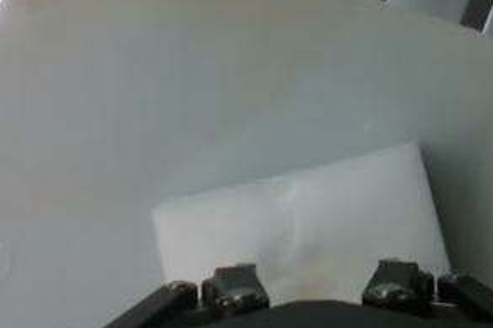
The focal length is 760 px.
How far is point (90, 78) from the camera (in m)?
0.313
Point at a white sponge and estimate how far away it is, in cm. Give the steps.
Position in the image: (341, 215)
Opposite edges: (165, 275), (435, 210)
Size in the image = sqrt((435 - 165)^2 + (275 - 210)^2) = 278 px
Physical size ≈ 10.1 cm
Distance = focal length * physical size / size in the image = 760 * 10.1 / 278 = 27.6 cm
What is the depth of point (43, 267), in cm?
31.1
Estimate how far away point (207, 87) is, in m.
0.309
